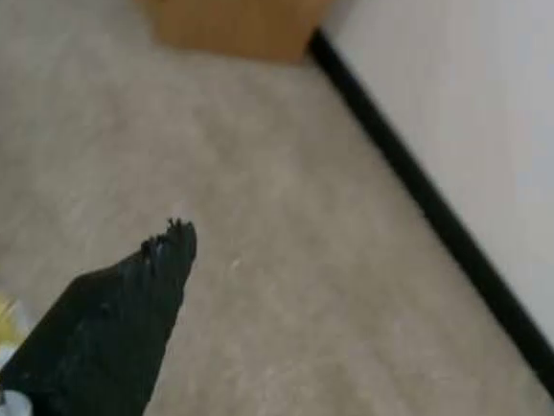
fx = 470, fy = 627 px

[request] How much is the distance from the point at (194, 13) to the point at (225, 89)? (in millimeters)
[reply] 85
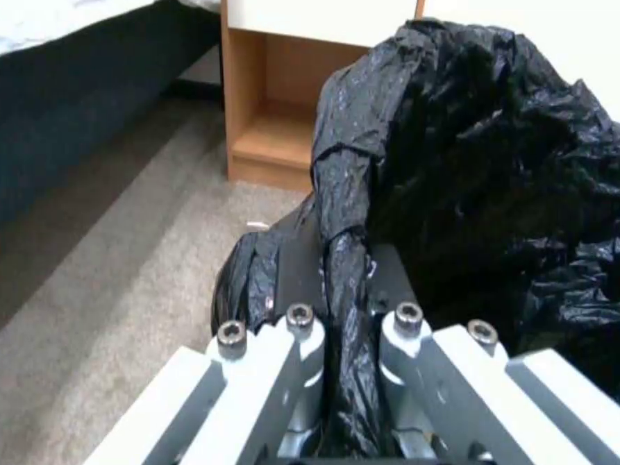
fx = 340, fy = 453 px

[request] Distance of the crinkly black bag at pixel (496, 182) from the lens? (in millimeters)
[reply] 180
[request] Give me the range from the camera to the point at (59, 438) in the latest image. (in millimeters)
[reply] 423
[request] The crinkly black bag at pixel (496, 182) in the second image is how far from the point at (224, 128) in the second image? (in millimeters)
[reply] 969
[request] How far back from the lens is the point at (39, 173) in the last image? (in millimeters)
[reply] 434
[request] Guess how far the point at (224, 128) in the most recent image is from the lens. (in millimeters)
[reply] 1049
